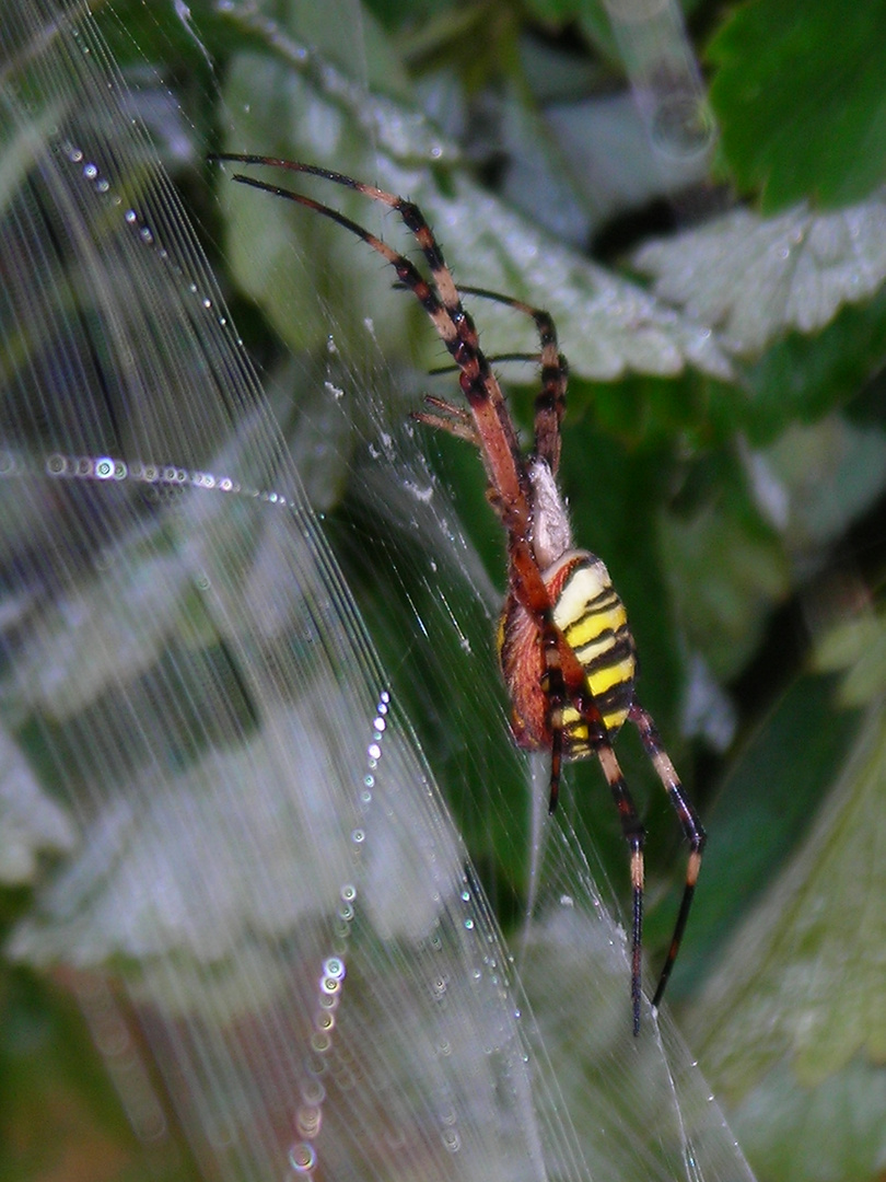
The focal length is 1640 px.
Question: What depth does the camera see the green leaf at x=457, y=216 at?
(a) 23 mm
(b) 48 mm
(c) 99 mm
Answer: c

